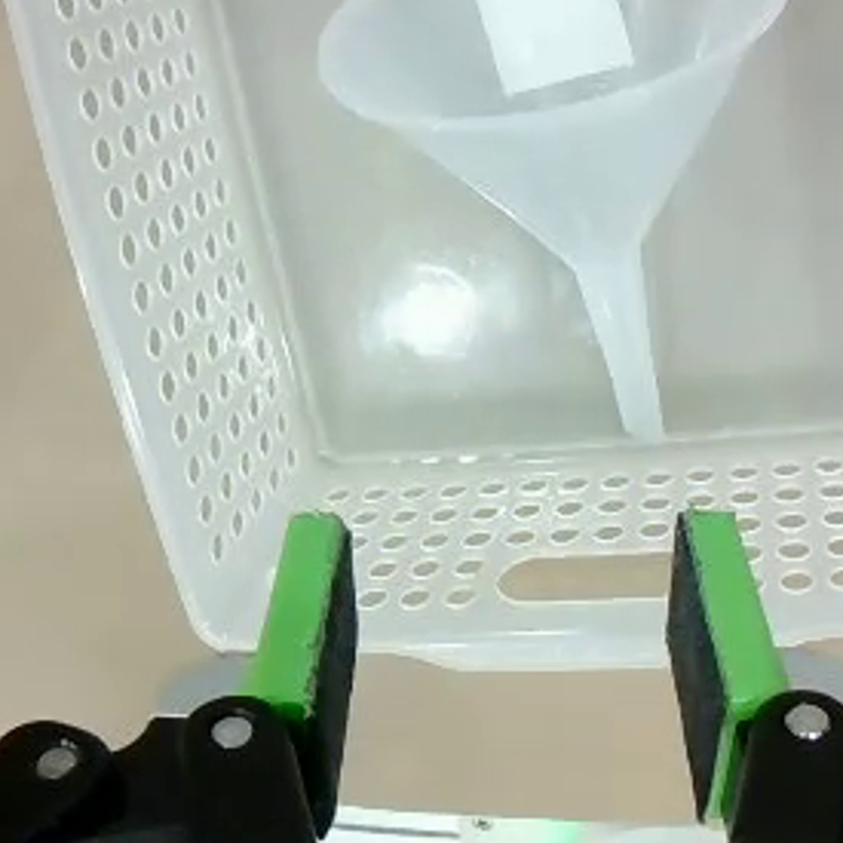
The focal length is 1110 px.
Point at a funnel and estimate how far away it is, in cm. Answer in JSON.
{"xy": [409, 65], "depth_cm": 29.1}
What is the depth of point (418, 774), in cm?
38.2
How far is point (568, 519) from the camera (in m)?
0.294
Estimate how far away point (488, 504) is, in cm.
30.8
